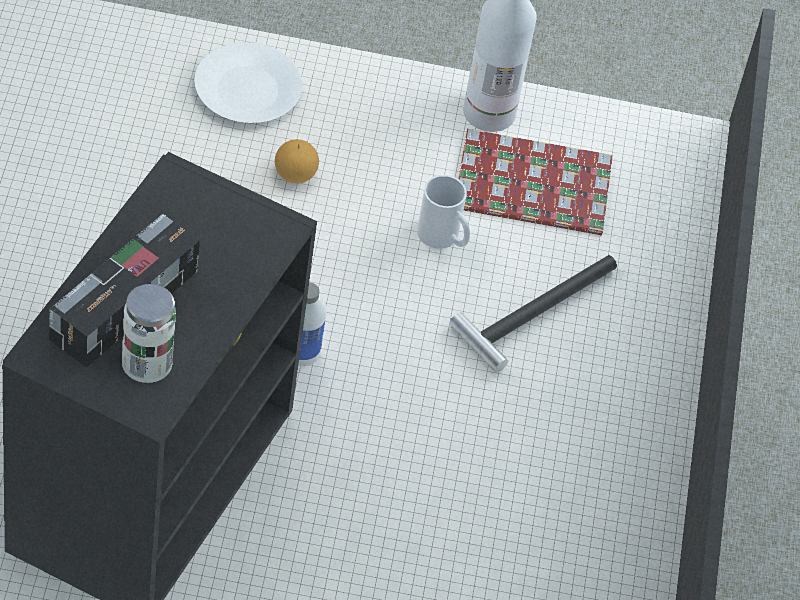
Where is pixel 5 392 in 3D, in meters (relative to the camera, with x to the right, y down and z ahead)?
(-0.517, 0.121, 3.579)

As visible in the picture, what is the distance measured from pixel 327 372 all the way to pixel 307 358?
39 mm

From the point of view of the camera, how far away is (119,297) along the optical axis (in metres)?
3.54

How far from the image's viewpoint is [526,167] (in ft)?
14.52

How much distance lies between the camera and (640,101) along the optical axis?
215.24 inches

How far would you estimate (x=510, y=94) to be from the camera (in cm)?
441.3

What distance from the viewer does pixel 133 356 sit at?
3498mm

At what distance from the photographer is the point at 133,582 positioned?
3776mm

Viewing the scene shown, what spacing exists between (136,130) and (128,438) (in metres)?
0.99

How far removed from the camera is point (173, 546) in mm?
3908

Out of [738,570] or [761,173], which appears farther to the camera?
[761,173]

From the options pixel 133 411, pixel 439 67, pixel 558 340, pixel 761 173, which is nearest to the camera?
pixel 133 411

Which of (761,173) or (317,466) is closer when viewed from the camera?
(317,466)

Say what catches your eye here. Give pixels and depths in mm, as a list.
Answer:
- book (535, 181): 4408 mm
- jar (148, 333): 3451 mm

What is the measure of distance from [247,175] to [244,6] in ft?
3.98

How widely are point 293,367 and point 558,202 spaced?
2.060 feet

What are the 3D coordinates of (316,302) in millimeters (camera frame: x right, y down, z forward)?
(-124, 4, 4056)

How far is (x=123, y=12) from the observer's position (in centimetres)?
455.1
